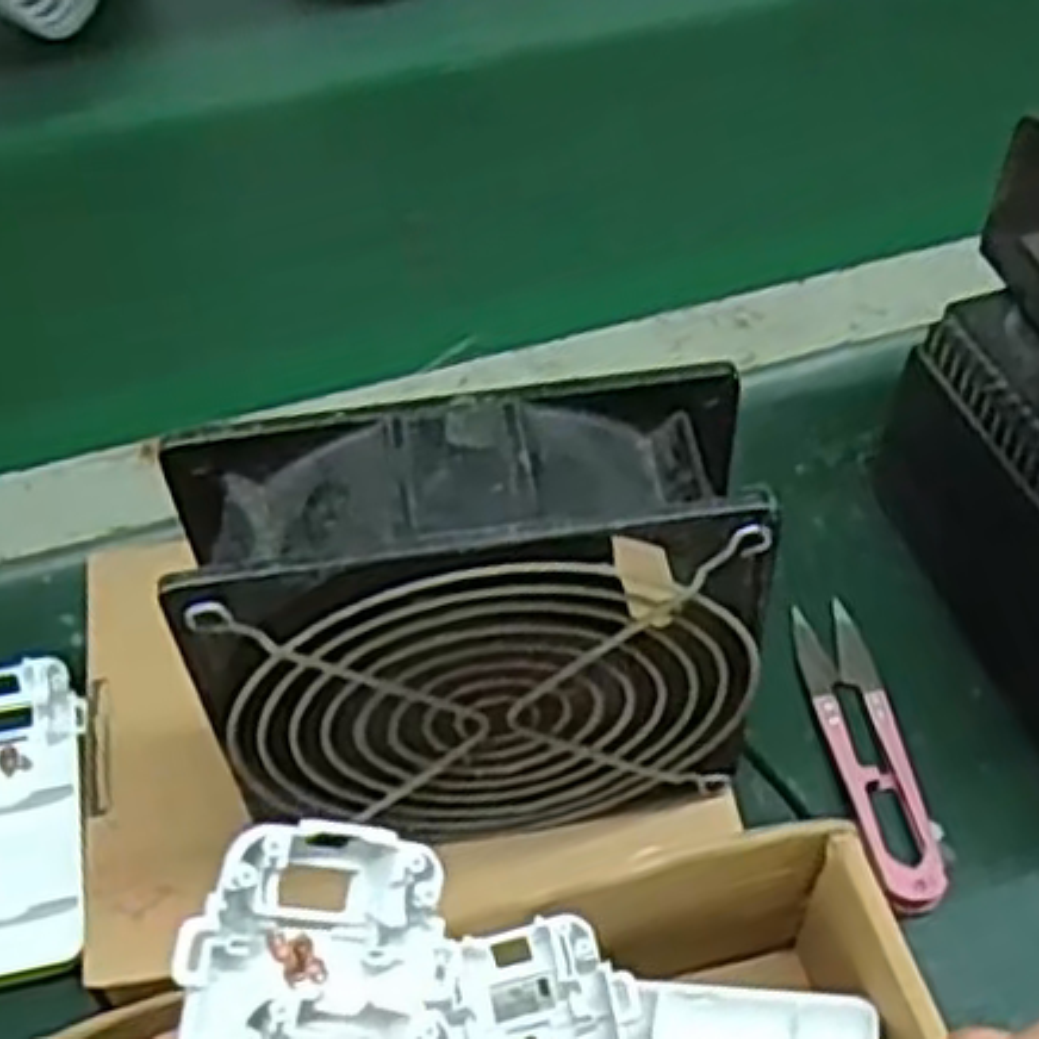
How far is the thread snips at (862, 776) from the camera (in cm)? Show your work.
Opposite edges: (799, 607), (918, 914)
Actual size ≈ 9.8 cm
Size in the image = √((918 − 799)² + (914 − 607)²) = 329 px
Focal length ≈ 1440 px
Depth = focal length × actual size / size in the image = 1440 × 9.8 / 329 = 42.9 cm
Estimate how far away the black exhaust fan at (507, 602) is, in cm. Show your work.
Opposite edges: (159, 602), (766, 602)
Actual size ≈ 13.6 cm
Size in the image = 766 − 159 = 607 px
Depth = focal length × actual size / size in the image = 1440 × 13.6 / 607 = 32.3 cm
